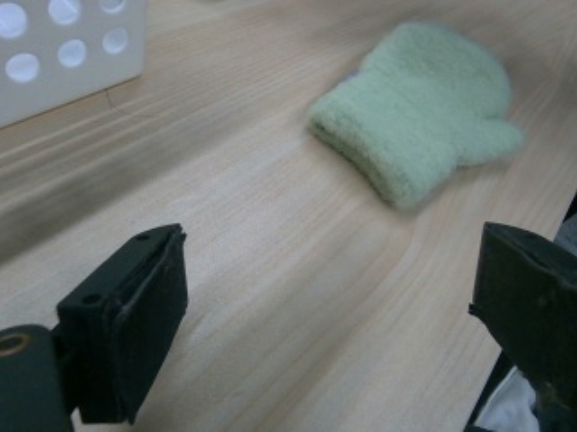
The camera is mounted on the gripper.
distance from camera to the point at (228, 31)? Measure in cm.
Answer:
18.9 cm.
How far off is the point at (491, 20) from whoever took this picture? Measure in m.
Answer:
That's 0.293 m.
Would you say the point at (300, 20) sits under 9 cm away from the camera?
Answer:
no
